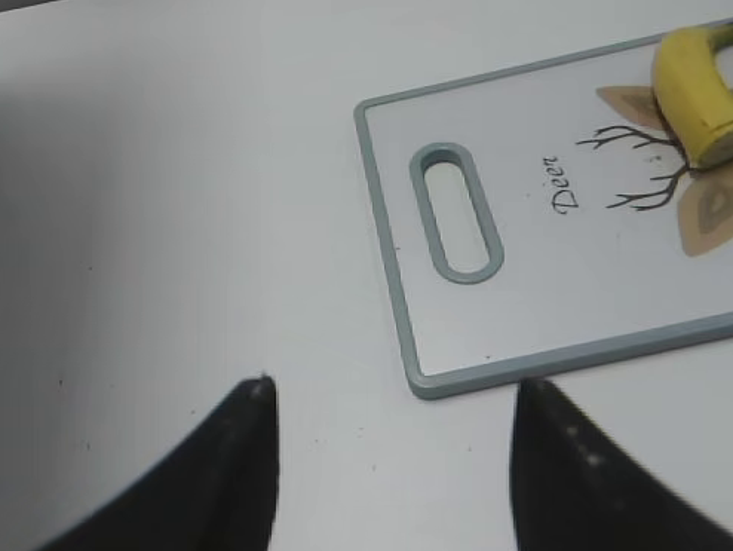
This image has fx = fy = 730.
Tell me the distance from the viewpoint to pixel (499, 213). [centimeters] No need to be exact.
Maybe 42 cm.
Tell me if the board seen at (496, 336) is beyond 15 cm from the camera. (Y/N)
Y
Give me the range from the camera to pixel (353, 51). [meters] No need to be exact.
Maybe 0.53 m.
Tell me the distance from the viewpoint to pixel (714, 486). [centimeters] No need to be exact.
The depth is 32 cm.
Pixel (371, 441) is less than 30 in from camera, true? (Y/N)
Y
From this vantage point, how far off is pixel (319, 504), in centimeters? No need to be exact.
I'd estimate 34 cm.
